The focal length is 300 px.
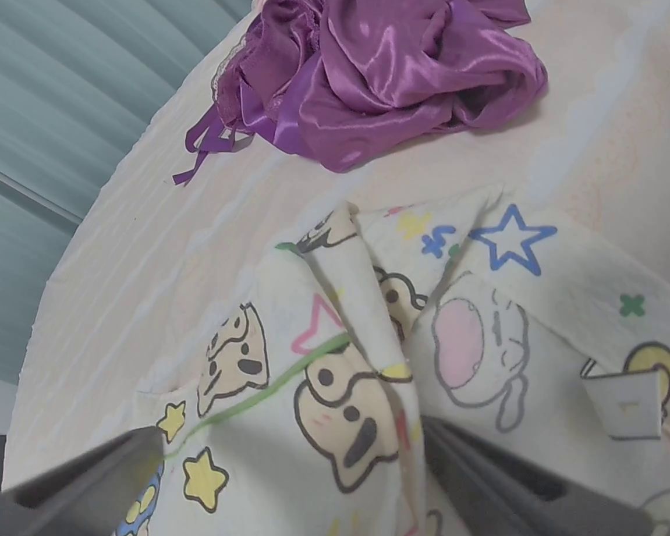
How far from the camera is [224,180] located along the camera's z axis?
241 mm

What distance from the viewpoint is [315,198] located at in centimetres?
16.3

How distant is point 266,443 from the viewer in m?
0.085

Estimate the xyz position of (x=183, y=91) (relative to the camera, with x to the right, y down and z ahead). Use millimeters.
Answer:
(-420, -525, 733)

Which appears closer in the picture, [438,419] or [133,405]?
[438,419]

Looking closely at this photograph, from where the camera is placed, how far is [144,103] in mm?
1060

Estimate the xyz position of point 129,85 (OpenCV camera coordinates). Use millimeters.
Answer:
(-840, -801, 983)

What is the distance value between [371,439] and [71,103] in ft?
5.141

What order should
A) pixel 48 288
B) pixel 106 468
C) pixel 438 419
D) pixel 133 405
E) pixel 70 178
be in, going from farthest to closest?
1. pixel 70 178
2. pixel 48 288
3. pixel 133 405
4. pixel 438 419
5. pixel 106 468

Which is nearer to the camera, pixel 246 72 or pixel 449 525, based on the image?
pixel 449 525

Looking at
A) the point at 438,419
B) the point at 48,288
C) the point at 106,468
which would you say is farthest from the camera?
the point at 48,288

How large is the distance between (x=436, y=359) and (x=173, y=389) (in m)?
0.148

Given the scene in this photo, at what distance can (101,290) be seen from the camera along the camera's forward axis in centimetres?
33.2

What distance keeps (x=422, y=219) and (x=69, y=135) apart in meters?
1.559

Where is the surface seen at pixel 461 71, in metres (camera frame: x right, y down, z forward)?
(0.050, -0.073, 0.100)

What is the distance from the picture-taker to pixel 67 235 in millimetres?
1161

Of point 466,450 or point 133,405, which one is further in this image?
point 133,405

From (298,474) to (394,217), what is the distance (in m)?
0.094

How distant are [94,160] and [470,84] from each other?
1.557 m

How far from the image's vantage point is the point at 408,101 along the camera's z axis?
11.9 centimetres

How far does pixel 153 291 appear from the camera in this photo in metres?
0.226

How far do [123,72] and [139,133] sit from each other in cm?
28.5

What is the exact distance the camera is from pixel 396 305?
104 millimetres
